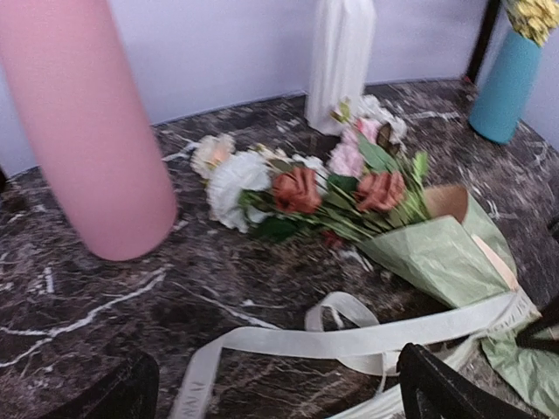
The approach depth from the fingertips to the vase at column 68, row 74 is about 11.2 centimetres.
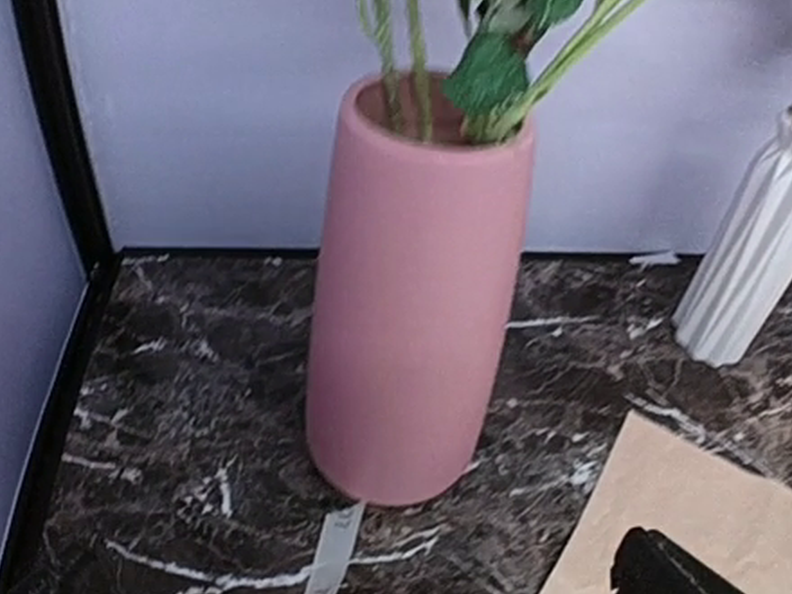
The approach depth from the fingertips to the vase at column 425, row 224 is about 17.5 centimetres.
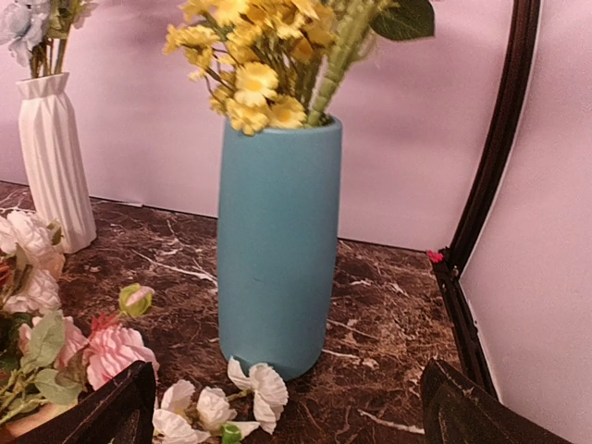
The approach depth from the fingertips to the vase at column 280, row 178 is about 10.0 centimetres.
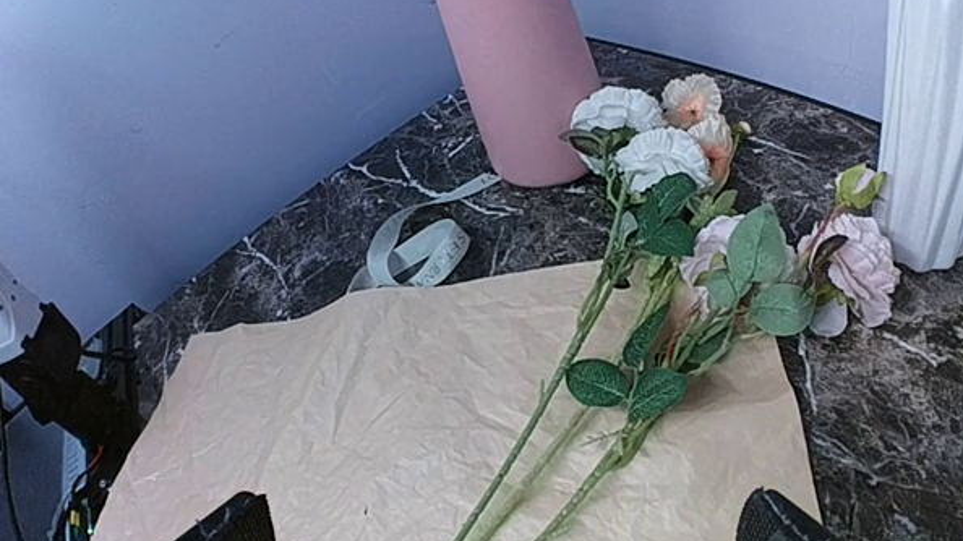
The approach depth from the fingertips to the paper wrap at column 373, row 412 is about 23.1 centimetres.
